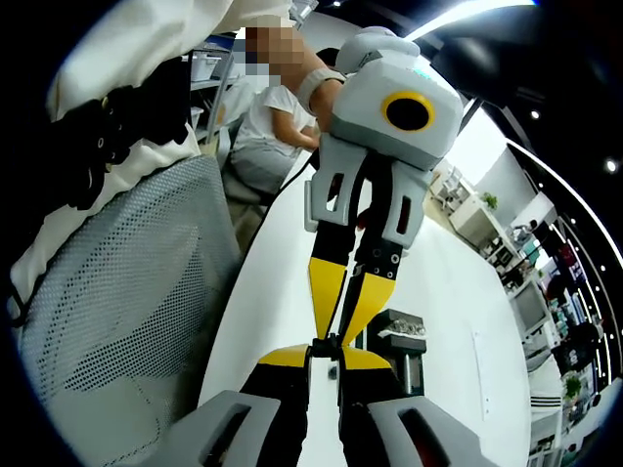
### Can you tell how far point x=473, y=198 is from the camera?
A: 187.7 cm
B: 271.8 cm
B

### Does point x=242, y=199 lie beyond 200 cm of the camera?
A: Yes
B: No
B

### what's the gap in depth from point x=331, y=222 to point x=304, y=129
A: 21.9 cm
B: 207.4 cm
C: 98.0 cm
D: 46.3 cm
C

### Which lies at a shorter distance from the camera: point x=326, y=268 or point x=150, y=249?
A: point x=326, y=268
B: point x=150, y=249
A

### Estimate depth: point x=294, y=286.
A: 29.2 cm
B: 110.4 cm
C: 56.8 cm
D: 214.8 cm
A

